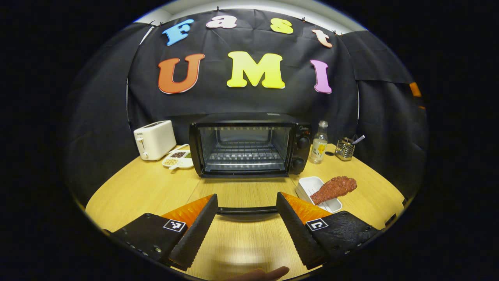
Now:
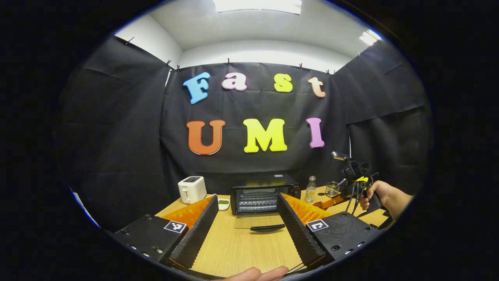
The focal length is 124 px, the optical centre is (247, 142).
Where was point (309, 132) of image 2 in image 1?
[313, 73]
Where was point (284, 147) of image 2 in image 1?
[282, 85]
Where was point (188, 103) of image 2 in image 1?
[165, 46]
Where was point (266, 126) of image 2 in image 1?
[258, 59]
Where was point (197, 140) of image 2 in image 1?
[168, 78]
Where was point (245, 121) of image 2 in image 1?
[230, 54]
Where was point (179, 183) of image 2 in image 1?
[135, 131]
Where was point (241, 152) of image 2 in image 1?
[223, 87]
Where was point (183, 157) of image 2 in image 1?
[151, 101]
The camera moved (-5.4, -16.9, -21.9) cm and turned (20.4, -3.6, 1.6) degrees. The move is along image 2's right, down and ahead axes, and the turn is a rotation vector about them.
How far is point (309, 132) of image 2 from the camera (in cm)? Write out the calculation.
Match in image 1: (313, 73)
Lens distortion: too large to triangulate
Depth by eye ≈ 92.3 cm
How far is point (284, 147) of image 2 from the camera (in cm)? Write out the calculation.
Match in image 1: (282, 85)
Lens distortion: too large to triangulate
Depth by eye ≈ 92.6 cm
